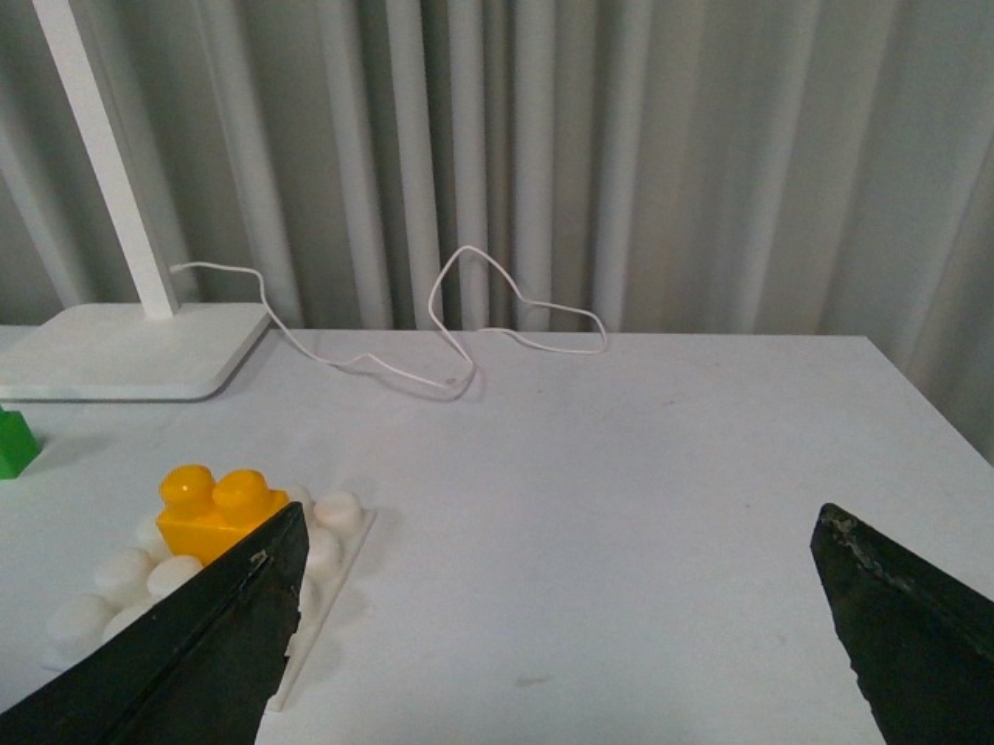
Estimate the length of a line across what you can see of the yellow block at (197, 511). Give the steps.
True size ≈ 5.8 cm
Endpoints: (163, 537), (253, 470)
Apparent size = √((253 − 163)² + (537 − 470)²) = 112 px
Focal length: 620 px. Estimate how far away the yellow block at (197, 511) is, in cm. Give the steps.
Depth = focal length × true size ÷ apparent size = 620 × 5.8 ÷ 112 = 32.1 cm
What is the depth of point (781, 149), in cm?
52.2
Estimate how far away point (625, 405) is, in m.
0.482
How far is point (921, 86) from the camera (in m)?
0.511
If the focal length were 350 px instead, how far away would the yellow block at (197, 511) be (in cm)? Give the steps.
Depth = focal length × true size ÷ apparent size = 350 × 5.8 ÷ 112 = 18.1 cm
